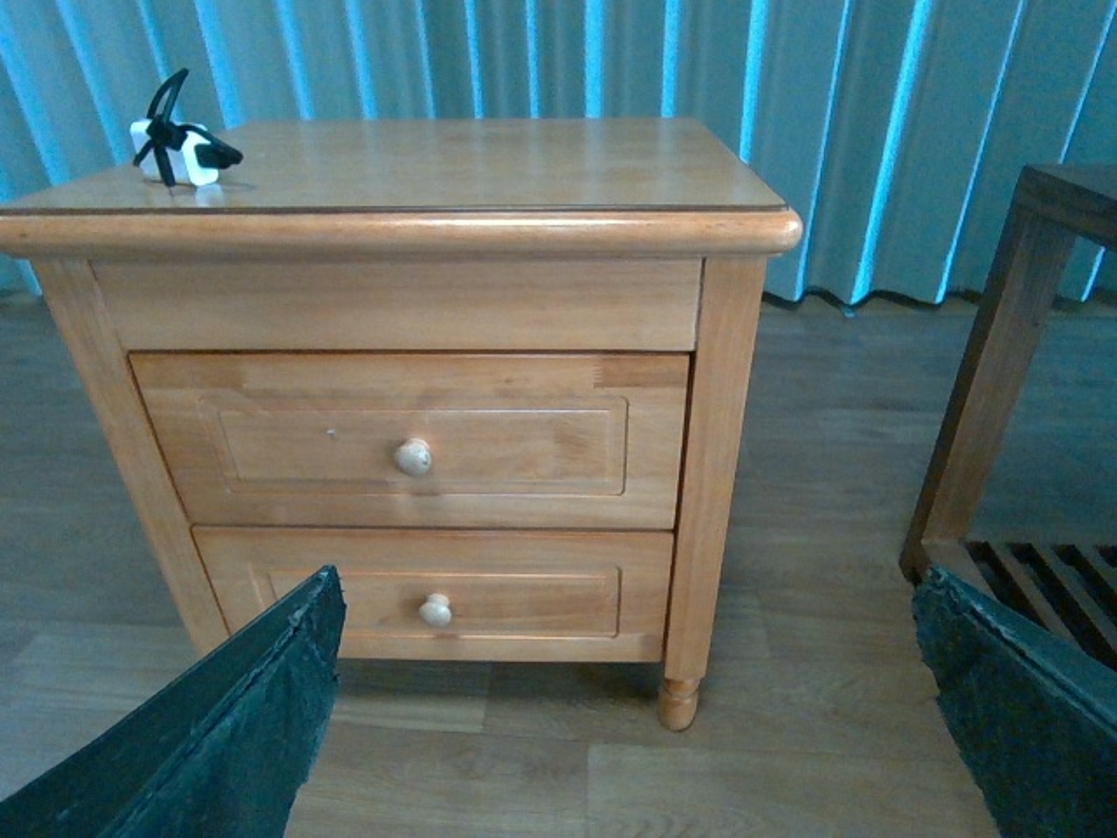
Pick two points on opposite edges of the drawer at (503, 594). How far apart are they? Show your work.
Physical size ≈ 37.2 cm
Endpoints: (214, 591), (666, 597)
Size in the image = √((666 - 214)² + (597 - 591)²) = 452 px
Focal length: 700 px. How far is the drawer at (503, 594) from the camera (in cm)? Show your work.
Distance = focal length · physical size / size in the image = 700 · 37.2 / 452 = 57.6 cm
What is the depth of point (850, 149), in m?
1.41
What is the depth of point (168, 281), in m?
0.43
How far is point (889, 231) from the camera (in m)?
1.49
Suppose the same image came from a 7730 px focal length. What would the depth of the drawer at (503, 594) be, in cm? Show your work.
Distance = focal length · physical size / size in the image = 7730 · 37.2 / 452 = 636.2 cm
